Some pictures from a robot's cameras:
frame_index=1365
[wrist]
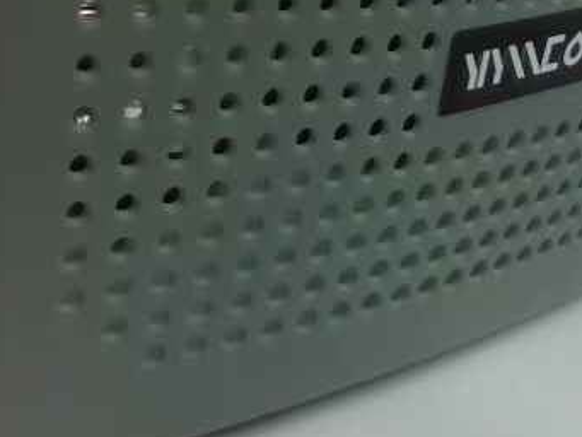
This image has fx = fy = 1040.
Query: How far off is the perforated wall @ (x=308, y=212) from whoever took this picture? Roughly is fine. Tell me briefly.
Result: Close to 24cm.
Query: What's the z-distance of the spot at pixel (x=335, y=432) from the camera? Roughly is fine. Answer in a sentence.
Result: The spot at pixel (x=335, y=432) sits about 28cm away.
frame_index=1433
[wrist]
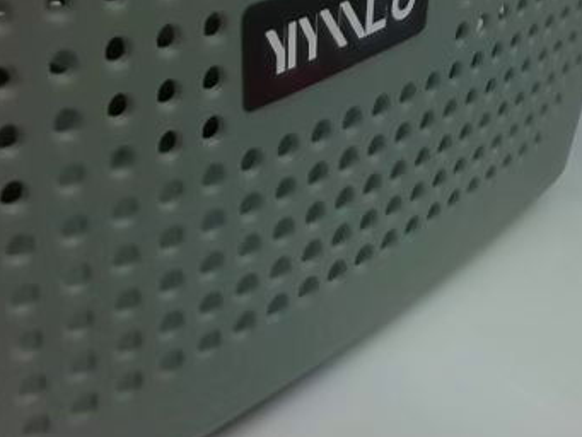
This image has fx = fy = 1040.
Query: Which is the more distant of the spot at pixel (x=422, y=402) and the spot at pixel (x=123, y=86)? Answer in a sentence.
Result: The spot at pixel (x=422, y=402) sits farther back.
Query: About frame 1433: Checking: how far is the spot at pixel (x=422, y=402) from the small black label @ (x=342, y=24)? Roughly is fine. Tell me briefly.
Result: Roughly 11cm.
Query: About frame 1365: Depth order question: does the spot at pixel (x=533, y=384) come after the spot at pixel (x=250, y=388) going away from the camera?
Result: yes
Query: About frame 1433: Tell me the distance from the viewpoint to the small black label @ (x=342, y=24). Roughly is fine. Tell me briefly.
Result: Estimated at 21cm.
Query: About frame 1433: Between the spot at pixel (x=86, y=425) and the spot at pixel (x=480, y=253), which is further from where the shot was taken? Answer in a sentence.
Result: The spot at pixel (x=480, y=253) is more distant.
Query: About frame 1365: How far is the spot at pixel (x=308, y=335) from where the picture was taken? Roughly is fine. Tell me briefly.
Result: Close to 26cm.
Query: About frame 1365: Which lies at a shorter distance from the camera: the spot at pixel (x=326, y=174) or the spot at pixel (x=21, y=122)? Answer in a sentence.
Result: That's the spot at pixel (x=21, y=122).
